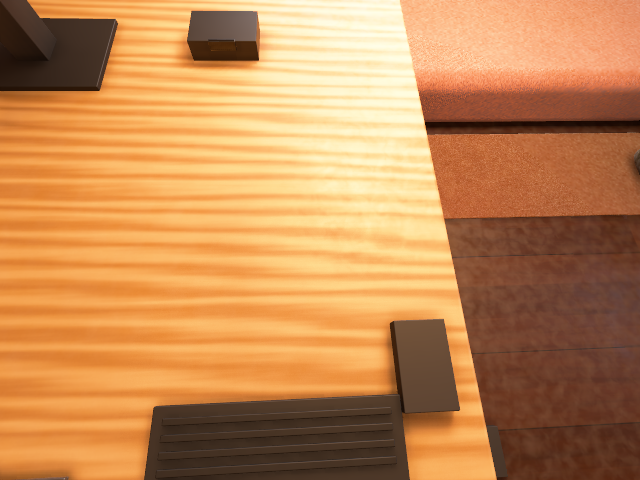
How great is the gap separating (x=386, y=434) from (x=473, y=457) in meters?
0.162

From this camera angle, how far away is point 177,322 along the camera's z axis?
2.143 feet

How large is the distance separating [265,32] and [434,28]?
3.512 ft

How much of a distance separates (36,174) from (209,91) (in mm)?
451

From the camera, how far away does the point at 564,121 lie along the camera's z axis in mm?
1854

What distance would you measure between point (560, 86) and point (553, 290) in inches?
38.10

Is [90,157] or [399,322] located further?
[90,157]

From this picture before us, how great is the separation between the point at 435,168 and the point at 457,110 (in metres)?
0.314

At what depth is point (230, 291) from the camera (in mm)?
680

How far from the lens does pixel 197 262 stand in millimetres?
701

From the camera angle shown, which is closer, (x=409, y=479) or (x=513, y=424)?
(x=409, y=479)

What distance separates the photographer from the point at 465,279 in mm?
1484

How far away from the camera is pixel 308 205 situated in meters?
0.762

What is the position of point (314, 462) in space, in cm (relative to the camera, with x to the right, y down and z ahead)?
(-0.9, 37.3, 55.3)

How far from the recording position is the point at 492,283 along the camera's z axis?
148.2 cm

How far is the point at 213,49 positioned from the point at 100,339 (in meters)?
0.755

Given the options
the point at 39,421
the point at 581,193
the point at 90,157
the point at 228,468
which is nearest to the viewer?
the point at 228,468

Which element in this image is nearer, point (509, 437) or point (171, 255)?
point (171, 255)

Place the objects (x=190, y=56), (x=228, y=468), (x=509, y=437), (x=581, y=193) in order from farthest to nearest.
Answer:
(x=581, y=193), (x=509, y=437), (x=190, y=56), (x=228, y=468)

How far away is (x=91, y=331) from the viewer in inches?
25.22

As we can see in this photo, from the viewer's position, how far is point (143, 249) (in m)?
0.707

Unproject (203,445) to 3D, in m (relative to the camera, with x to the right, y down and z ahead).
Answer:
(-0.198, 0.349, 0.562)

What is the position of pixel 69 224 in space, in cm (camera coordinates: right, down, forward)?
(-54.7, -3.4, 72.2)
